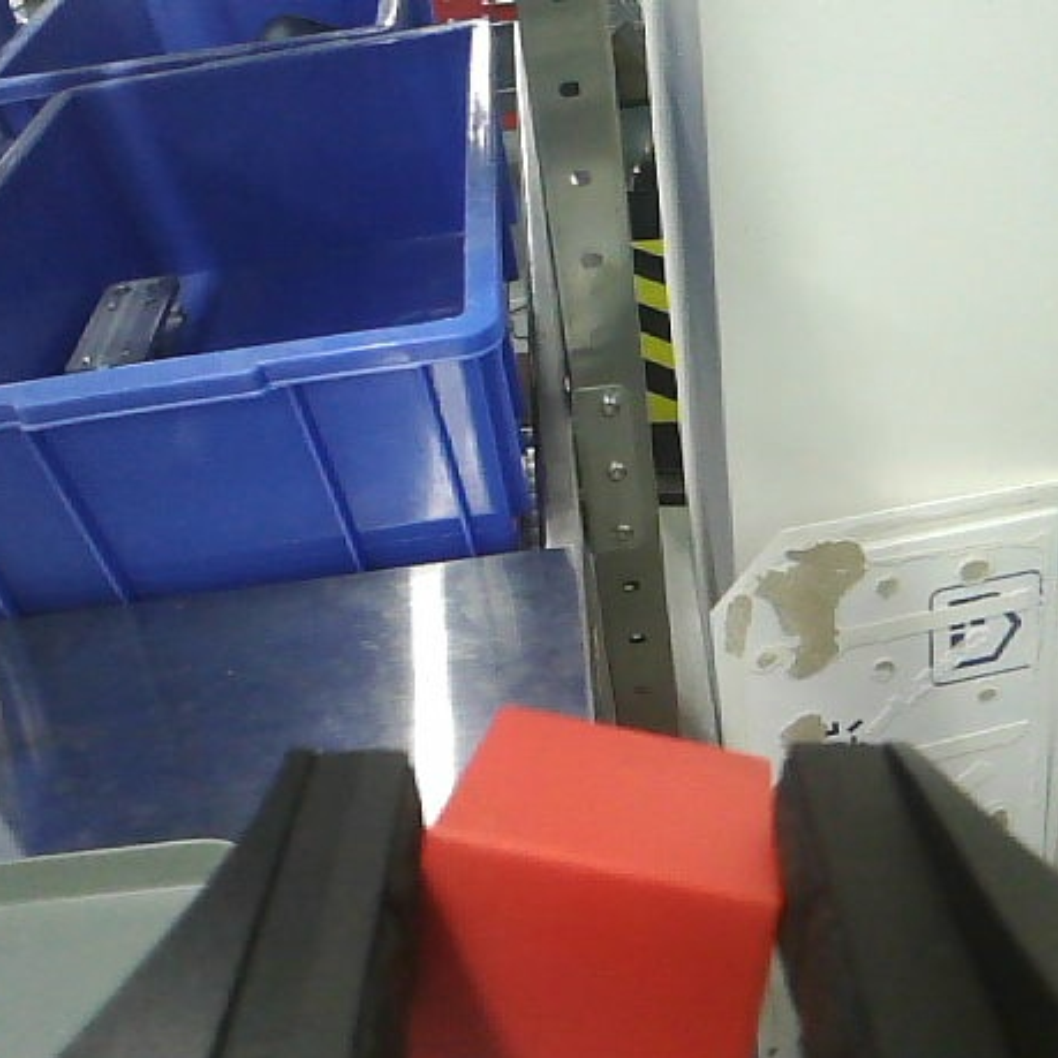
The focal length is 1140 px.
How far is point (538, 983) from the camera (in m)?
0.096
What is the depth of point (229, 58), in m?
0.934
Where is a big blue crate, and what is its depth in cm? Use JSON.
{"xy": [328, 427], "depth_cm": 60.9}
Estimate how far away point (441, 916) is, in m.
0.095
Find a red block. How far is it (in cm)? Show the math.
Location: (605, 886)
Edge pixels: (424, 904), (774, 928)
Size in the image = sqrt((774 - 424)^2 + (928 - 904)^2) = 351 px
Physical size: about 2.9 cm
Depth = focal length * physical size / size in the image = 1140 * 2.9 / 351 = 9.4 cm
